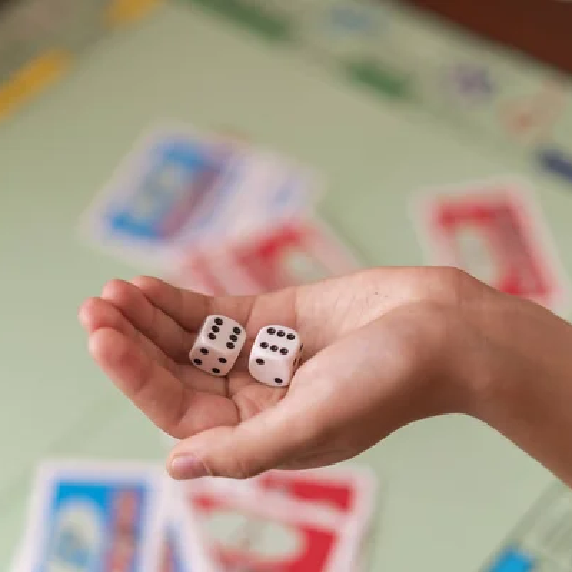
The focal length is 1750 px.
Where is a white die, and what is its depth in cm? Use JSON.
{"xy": [218, 345], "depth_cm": 52.3}
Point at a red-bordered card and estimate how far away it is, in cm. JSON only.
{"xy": [495, 240], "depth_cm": 70.4}
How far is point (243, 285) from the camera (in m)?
0.688
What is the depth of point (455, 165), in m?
0.731
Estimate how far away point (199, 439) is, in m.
0.492
